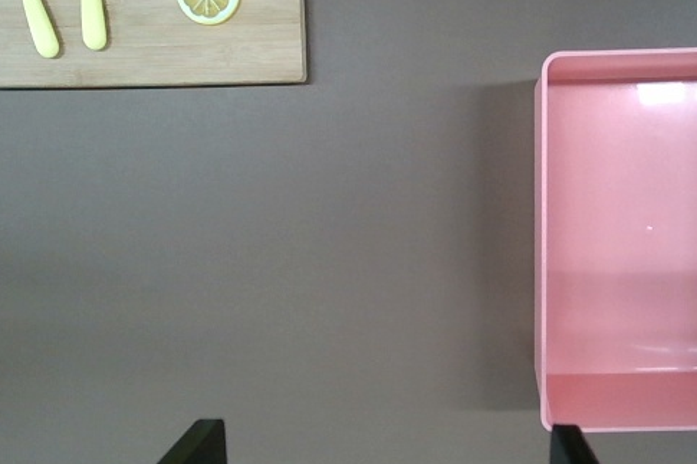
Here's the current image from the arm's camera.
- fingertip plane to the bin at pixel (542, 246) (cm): 30
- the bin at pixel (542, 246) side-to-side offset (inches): 4 right
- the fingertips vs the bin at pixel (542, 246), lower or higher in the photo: lower
